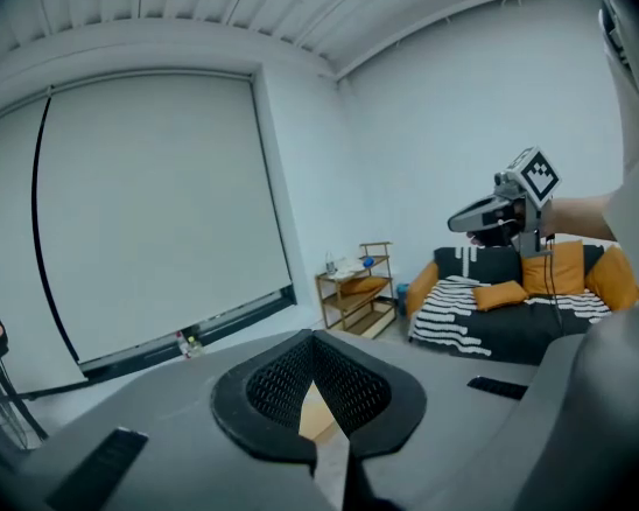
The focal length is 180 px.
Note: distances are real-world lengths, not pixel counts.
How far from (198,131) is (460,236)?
2243 millimetres

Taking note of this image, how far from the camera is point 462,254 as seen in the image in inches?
51.89

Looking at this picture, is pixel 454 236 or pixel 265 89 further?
pixel 454 236

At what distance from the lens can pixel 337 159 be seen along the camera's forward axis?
5.020ft

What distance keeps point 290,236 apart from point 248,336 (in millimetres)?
840

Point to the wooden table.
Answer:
[317, 418]

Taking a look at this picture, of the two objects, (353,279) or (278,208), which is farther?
(353,279)

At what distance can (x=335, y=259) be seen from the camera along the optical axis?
154.2cm

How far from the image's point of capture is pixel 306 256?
134.2cm

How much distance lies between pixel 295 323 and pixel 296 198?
0.964m

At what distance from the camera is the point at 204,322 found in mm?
1209

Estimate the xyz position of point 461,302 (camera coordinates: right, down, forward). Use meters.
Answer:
(0.988, 0.339, 1.052)

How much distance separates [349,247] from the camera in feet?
5.426

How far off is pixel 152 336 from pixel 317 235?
4.573ft

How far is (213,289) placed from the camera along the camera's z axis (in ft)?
3.571

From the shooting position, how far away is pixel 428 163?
1.323 meters

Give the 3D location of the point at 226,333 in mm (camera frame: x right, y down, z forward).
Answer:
(-732, 635, 1254)

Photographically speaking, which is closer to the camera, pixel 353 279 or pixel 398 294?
pixel 353 279
